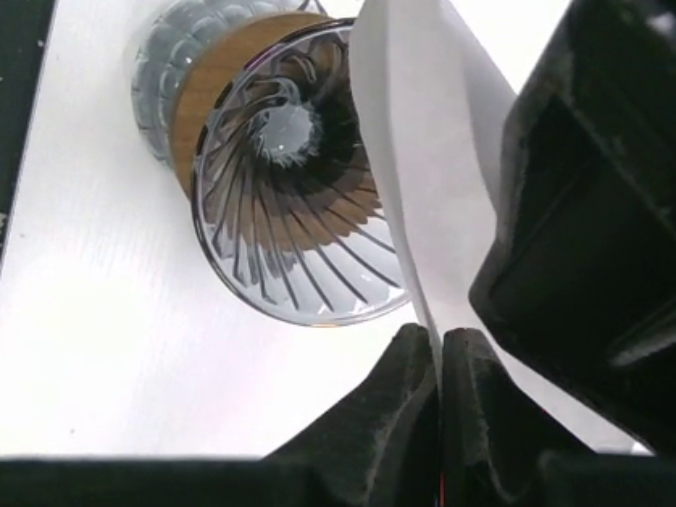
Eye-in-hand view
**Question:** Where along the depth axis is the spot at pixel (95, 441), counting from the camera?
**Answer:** 43.6 centimetres.

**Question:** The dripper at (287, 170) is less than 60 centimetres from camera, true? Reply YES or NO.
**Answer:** YES

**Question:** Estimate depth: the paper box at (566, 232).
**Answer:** No paper box in view, so I can't say.

